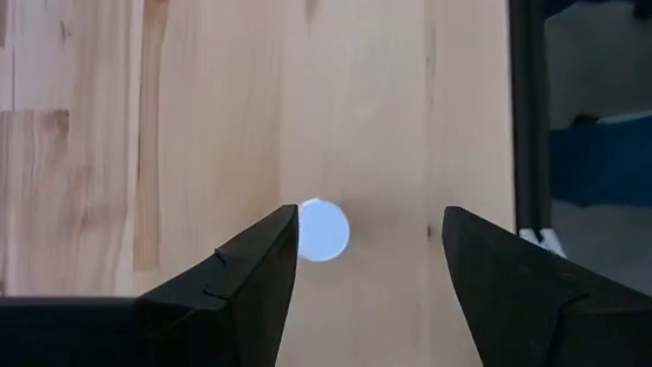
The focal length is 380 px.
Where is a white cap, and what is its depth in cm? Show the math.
Location: (321, 229)
Opposite edges: (324, 200), (324, 260)
Apparent size = 260 - 200 = 60 px
True size ≈ 2.6 cm
Distance from the camera = focal length * true size / apparent size = 380 * 2.6 / 60 = 16.5 cm
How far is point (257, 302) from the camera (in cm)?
6.8
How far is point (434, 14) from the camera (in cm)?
23.5
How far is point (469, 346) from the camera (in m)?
0.224
